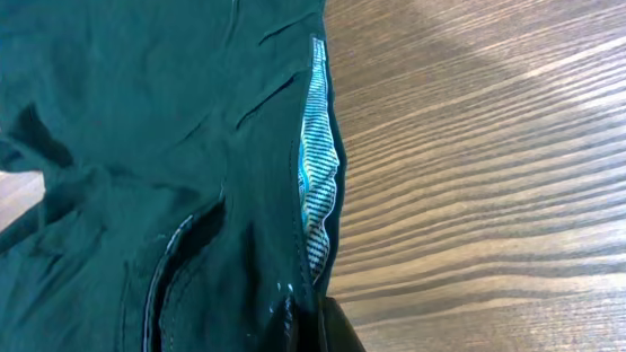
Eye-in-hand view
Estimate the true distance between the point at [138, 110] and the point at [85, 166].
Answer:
97 millimeters.
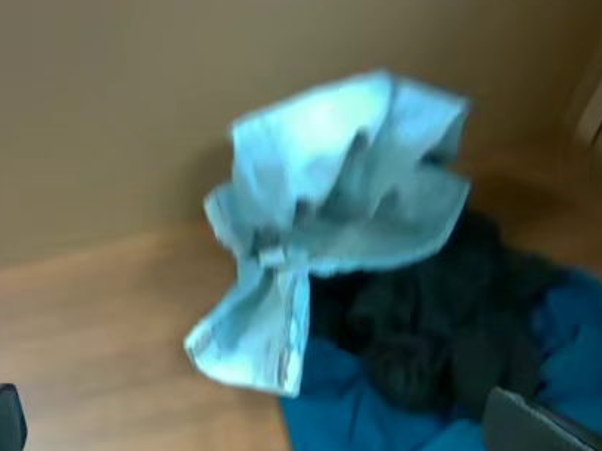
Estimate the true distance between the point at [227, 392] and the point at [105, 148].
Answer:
305 millimeters.
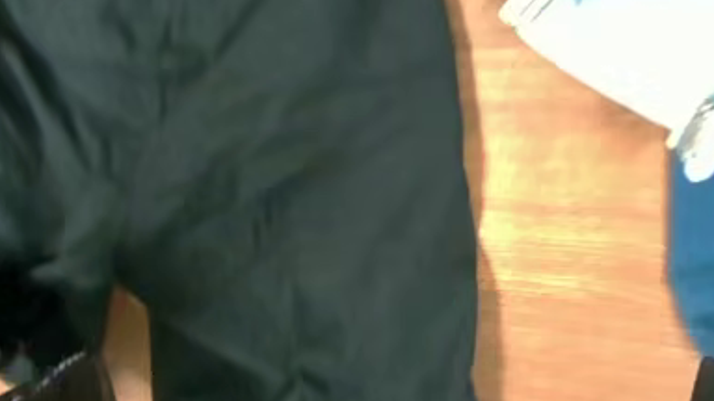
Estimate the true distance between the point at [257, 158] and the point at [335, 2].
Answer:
124 millimeters.
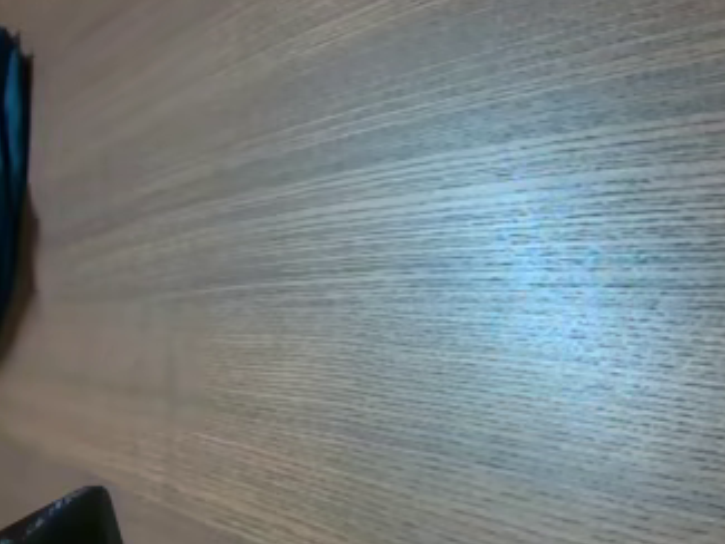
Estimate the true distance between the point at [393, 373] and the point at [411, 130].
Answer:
86 millimeters.
